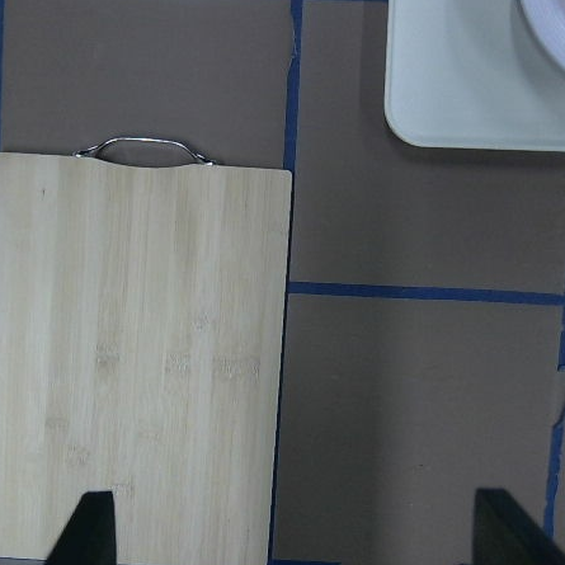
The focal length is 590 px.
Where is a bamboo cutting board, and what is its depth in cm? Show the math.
Location: (136, 279)
Edge pixels: (120, 562), (142, 167)
Apparent size = √((142 - 120)² + (562 - 167)²) = 396 px
Actual size ≈ 32.9 cm
Distance = focal length × actual size / apparent size = 590 × 32.9 / 396 = 49.0 cm
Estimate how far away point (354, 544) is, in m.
0.51
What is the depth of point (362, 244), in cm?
48.9
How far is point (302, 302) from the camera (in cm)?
49.2
